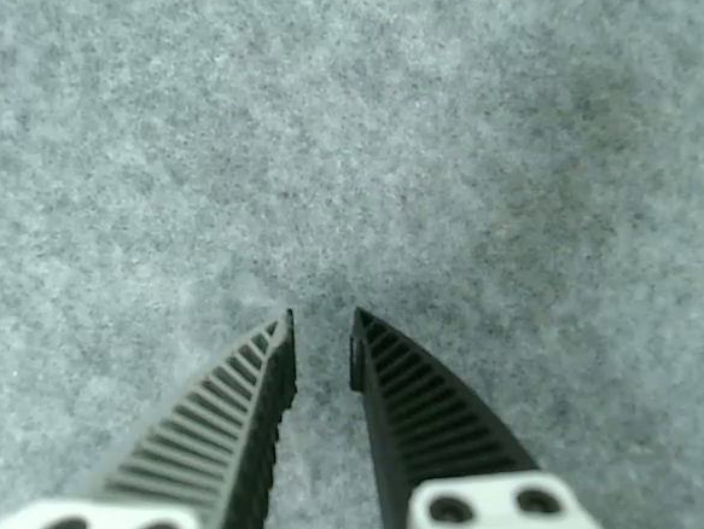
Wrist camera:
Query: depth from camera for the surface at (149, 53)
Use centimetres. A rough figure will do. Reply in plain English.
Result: The distance from the camera to the surface at (149, 53) is 14 cm.
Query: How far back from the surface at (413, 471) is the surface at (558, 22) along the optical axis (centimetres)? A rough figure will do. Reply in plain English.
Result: The extra depth of the surface at (558, 22) over the surface at (413, 471) is 6 cm.
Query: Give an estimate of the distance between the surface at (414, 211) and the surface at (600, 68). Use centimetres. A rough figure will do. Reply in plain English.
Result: The 3D distance between the surface at (414, 211) and the surface at (600, 68) comes to 6 cm.
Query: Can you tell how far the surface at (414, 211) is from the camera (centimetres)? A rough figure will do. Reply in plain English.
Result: The distance between the lens and the surface at (414, 211) is 14 cm.
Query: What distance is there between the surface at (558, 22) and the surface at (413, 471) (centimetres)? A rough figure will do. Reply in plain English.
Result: The distance separating the surface at (558, 22) and the surface at (413, 471) is roughly 12 cm.
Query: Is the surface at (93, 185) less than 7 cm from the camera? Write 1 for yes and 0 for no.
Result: 0
